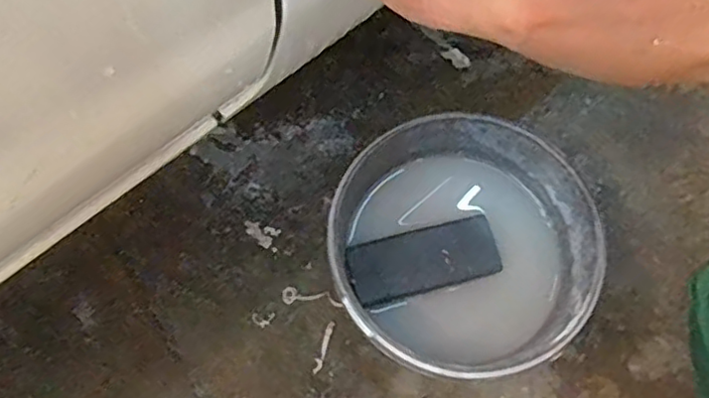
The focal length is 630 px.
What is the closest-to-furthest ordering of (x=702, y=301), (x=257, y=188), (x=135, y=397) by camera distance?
(x=702, y=301) < (x=135, y=397) < (x=257, y=188)

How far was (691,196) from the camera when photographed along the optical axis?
80.6cm

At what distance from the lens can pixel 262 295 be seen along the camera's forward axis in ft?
2.530

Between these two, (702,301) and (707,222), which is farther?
(707,222)

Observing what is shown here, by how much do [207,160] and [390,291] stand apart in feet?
1.123

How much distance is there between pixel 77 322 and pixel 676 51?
729mm

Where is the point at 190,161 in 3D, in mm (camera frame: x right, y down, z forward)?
(-215, -49, 814)

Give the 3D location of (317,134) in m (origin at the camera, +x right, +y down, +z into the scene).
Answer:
(-0.050, -0.086, 0.837)

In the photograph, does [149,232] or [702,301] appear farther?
[149,232]

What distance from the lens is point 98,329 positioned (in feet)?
2.533

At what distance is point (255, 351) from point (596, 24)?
59.6 cm

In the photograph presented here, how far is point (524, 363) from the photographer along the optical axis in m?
0.513

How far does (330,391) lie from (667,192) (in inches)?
19.02

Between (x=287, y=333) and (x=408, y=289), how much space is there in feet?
0.708

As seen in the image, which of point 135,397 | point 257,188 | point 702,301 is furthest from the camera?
point 257,188

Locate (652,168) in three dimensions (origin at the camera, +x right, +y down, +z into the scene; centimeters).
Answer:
(37.7, -3.9, 81.7)

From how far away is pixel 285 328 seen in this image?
760mm

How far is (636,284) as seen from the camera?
0.762 m

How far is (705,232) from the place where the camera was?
786 millimetres

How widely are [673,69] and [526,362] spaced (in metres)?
0.306

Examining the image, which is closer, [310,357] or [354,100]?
[310,357]

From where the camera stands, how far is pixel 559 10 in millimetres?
251

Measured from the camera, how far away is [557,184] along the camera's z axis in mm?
583
